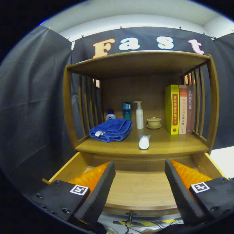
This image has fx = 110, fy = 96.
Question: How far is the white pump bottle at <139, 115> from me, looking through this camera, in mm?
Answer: The z-distance from the camera to the white pump bottle at <139, 115> is 611mm.

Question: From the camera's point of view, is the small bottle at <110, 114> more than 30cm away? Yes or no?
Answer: Yes

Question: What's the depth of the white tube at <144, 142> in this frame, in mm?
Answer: Measured from the camera, the white tube at <144, 142> is 354mm away.

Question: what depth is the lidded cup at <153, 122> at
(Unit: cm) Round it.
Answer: The lidded cup at <153, 122> sits 57cm from the camera.

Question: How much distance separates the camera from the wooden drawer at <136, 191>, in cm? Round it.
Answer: The wooden drawer at <136, 191> has a depth from the camera of 27cm.

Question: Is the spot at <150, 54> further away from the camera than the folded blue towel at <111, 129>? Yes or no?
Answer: No

